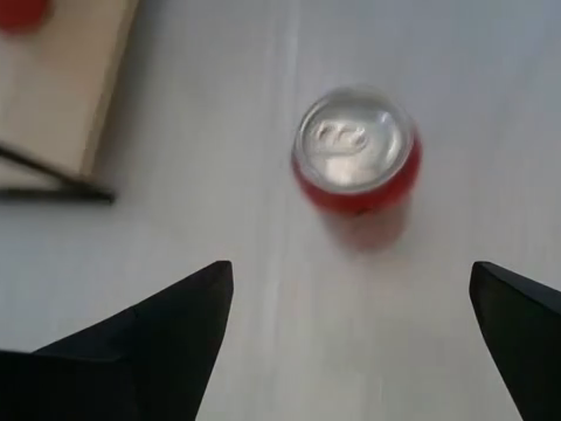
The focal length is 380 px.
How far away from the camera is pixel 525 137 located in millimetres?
266

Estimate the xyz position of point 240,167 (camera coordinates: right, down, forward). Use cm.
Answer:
(-3.3, -3.5, 31.9)

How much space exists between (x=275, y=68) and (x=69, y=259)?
24.4cm

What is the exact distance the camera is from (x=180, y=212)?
0.321 meters

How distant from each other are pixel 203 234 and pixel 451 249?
7.44 inches

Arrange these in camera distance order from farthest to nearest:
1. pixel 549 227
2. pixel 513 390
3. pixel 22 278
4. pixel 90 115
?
pixel 22 278 > pixel 90 115 > pixel 549 227 > pixel 513 390

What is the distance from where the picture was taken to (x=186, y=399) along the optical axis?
82 millimetres

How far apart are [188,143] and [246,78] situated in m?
0.077

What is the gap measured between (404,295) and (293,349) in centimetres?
8.7

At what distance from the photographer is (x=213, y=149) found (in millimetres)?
330

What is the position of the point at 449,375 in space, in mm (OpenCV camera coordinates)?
(110, 108, 238)

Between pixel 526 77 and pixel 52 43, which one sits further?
pixel 52 43

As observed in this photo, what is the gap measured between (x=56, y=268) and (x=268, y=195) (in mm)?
196

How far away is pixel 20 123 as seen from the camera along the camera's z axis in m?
0.327

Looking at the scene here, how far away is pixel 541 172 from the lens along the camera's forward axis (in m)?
0.256

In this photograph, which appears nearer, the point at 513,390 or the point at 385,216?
the point at 513,390

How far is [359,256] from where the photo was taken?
273 millimetres

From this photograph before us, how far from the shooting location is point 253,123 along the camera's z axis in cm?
32.7

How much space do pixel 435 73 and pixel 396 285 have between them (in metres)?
0.173

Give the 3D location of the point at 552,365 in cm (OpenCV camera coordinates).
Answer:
(5.3, 3.0, 6.9)

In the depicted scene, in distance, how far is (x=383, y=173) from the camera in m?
0.160

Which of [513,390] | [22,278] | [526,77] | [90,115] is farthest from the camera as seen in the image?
[22,278]

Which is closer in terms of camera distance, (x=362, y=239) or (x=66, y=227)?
(x=362, y=239)
